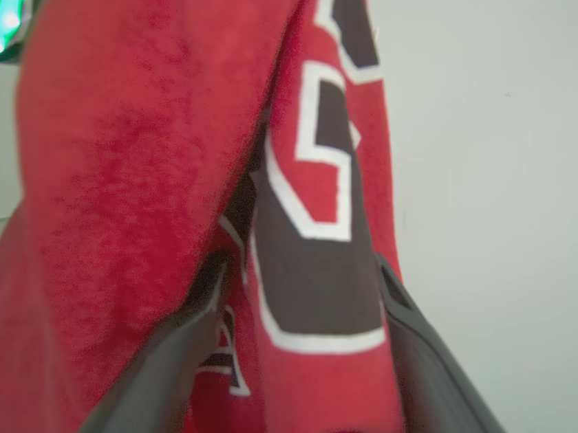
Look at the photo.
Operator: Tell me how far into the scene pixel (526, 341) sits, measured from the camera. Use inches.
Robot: 15.5 in
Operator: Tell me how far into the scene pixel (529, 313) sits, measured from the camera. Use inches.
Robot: 15.6 in
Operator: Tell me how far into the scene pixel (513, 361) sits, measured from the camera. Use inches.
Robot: 15.8 in
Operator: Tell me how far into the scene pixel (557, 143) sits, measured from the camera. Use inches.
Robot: 15.6 in
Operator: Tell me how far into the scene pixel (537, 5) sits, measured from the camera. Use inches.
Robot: 16.3 in
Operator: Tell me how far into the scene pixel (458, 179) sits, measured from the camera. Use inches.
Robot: 17.6 in
